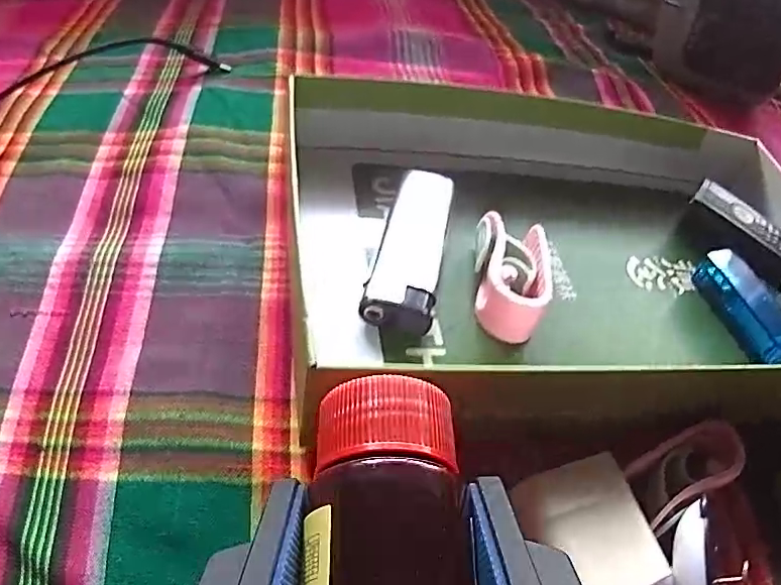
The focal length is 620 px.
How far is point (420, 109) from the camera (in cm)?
24.7
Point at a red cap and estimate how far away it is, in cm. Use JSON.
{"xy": [373, 414], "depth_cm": 11.4}
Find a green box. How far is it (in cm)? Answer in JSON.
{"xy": [626, 345], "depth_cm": 21.1}
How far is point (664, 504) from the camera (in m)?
0.159
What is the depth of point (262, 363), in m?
0.184
